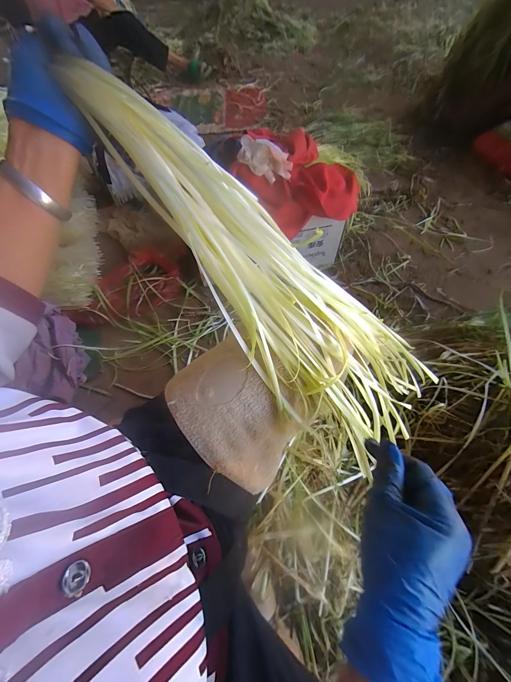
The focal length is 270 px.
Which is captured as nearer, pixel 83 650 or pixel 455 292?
pixel 83 650

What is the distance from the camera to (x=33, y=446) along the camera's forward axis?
6.52 inches

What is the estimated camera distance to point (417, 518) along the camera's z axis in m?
0.183

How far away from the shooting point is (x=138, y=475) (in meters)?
0.202

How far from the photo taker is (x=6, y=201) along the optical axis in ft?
0.762

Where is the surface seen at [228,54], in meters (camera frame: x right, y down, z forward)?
(-0.193, -2.063, 1.969)

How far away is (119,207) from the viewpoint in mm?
1005

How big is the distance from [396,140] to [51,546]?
69.77 inches

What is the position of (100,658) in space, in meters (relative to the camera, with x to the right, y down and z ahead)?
(-0.075, 0.154, 0.132)

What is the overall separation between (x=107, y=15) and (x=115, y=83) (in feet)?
6.251

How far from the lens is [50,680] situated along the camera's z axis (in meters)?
0.122

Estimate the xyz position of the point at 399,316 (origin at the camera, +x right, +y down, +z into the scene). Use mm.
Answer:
(413, -71, 783)

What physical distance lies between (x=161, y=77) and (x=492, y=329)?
2284 mm

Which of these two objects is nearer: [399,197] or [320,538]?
[320,538]

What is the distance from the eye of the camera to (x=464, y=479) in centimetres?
43.4

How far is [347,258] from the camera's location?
0.912 meters

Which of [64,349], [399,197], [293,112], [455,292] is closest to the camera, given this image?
[64,349]

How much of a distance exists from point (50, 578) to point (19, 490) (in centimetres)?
4.9

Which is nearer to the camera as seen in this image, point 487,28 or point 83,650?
point 83,650

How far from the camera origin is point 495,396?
441 mm

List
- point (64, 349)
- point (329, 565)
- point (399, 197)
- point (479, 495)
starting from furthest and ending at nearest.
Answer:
1. point (399, 197)
2. point (64, 349)
3. point (479, 495)
4. point (329, 565)

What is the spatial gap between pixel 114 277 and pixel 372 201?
96.6 centimetres

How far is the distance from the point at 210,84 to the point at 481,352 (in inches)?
87.33
